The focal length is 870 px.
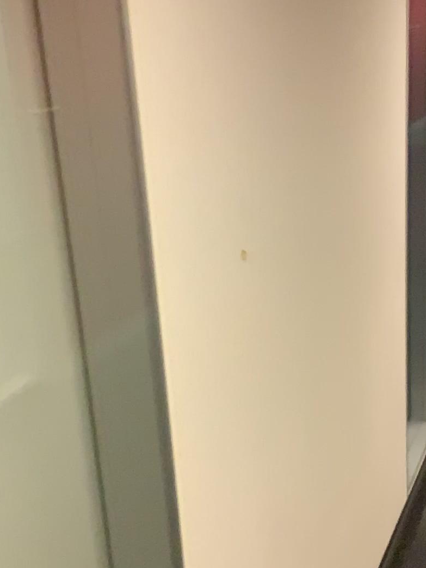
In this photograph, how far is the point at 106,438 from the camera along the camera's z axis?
1064 mm

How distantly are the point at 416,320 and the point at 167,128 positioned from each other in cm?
153

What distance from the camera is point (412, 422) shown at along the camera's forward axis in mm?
2391

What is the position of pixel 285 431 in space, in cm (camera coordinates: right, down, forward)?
(12, 24, 143)

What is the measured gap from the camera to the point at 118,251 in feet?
3.17

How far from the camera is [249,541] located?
1302 millimetres

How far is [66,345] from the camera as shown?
1.01 metres

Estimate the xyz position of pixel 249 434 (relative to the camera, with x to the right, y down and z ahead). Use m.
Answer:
(0.05, 0.22, 1.27)

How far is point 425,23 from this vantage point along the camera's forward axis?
2.18 meters

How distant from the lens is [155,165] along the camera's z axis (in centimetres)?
96

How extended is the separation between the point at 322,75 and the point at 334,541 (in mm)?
903

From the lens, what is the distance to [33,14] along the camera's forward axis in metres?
0.92

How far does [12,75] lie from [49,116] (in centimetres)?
7

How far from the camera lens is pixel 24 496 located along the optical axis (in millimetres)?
960

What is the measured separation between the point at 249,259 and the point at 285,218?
0.56ft

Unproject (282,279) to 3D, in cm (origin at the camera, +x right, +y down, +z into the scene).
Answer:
(11, -1, 138)
